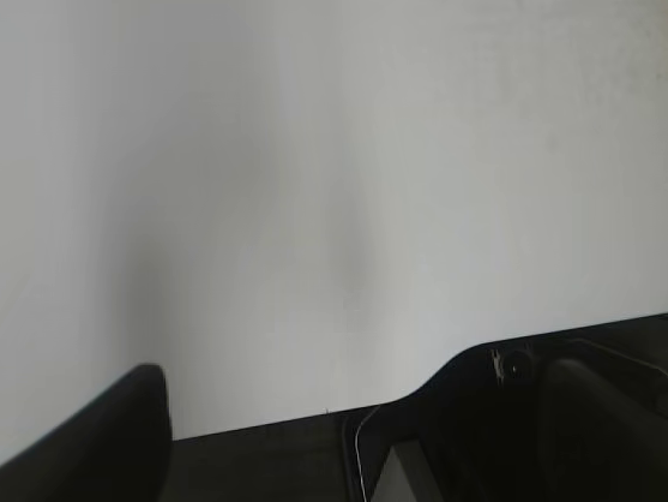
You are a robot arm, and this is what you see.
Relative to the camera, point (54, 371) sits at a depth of 34 cm.
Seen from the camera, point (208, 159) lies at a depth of 33 cm.
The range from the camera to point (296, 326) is 34 cm.
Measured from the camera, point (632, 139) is 33 cm away.
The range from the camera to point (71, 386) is 34 cm.
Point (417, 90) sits 33 cm from the camera.
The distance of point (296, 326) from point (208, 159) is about 11 cm.
